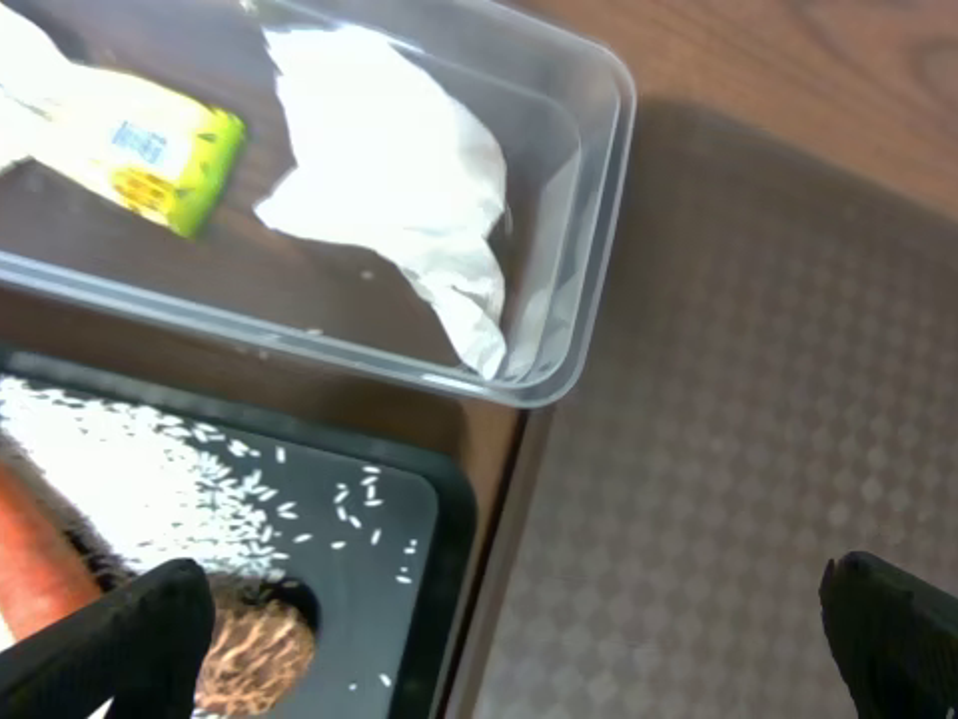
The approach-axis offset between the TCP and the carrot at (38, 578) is 9.3 cm.
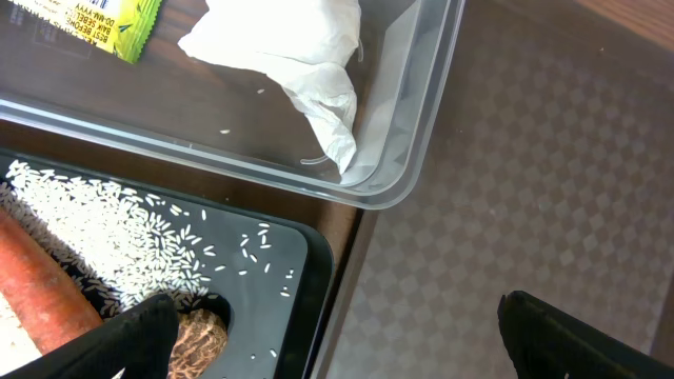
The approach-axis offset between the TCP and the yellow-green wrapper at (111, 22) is 13.7 cm.
